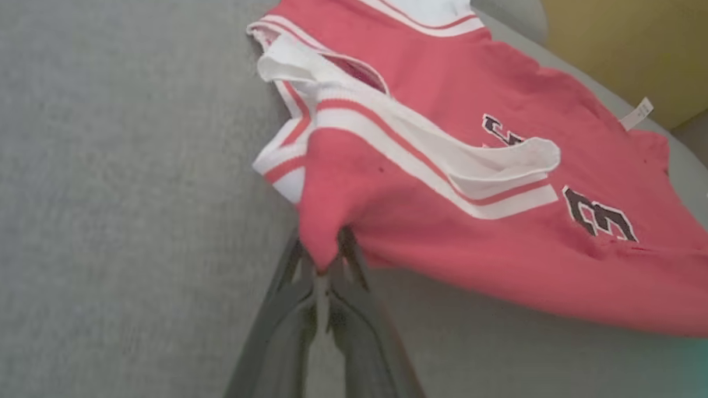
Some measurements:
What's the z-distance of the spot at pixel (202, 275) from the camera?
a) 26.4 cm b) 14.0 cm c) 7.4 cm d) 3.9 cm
b)
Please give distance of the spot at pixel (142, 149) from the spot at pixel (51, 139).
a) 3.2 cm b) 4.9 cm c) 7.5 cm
a)
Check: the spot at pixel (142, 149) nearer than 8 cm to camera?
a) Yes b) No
b)
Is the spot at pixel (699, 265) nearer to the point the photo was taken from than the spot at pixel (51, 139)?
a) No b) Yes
a)
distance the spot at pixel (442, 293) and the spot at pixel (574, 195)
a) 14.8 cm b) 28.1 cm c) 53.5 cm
a)
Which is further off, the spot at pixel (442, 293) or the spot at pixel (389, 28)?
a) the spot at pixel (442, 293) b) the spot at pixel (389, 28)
b)
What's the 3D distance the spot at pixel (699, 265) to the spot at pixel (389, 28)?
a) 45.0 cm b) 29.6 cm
b)
